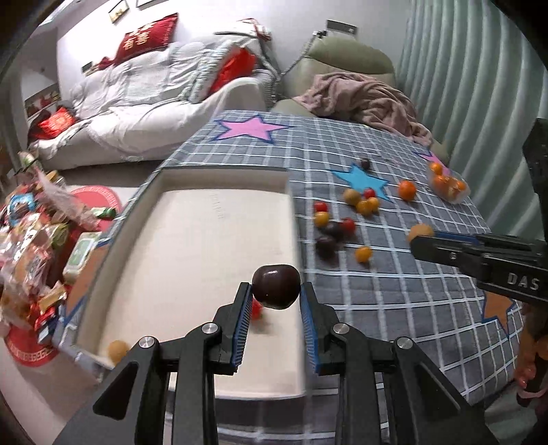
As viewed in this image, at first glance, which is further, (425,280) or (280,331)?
(425,280)

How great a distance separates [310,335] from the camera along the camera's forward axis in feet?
0.261

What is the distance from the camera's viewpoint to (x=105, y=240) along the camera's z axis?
0.727 feet

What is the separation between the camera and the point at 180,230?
0.820 feet

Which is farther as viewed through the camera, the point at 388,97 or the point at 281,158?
the point at 388,97

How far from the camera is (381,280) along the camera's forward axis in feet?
0.730

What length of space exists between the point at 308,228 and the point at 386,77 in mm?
1572

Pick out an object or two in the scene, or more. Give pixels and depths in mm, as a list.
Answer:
- dark plum [276,288]: 111 mm
- white tray [219,178]: 311 mm

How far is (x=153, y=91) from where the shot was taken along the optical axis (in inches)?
48.18

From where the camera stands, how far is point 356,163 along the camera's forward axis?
41.1cm

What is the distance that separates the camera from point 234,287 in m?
0.205

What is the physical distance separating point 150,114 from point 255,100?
674 mm

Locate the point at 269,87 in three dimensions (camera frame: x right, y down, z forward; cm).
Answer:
(-3.8, -82.8, 98.5)

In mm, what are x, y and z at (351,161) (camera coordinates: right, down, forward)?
(161, -158, 417)

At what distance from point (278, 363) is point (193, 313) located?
92 millimetres

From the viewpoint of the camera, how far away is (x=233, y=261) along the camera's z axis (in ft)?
0.743

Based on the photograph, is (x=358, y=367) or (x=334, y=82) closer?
(x=358, y=367)

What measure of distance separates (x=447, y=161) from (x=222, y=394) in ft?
4.168
